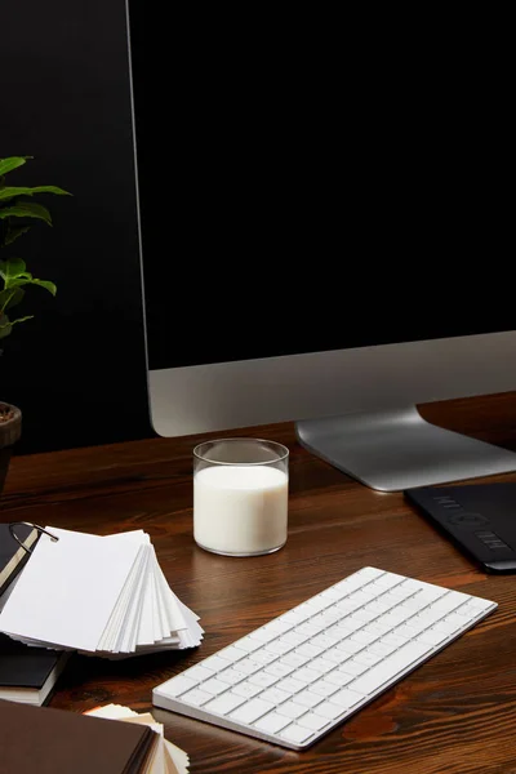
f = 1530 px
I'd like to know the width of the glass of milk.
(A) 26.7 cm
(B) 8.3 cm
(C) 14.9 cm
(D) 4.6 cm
B

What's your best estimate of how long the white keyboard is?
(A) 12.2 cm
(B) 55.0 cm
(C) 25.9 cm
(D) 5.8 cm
C

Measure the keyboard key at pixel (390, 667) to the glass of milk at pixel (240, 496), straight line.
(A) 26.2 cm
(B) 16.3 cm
A

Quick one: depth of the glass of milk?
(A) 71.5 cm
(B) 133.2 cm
B

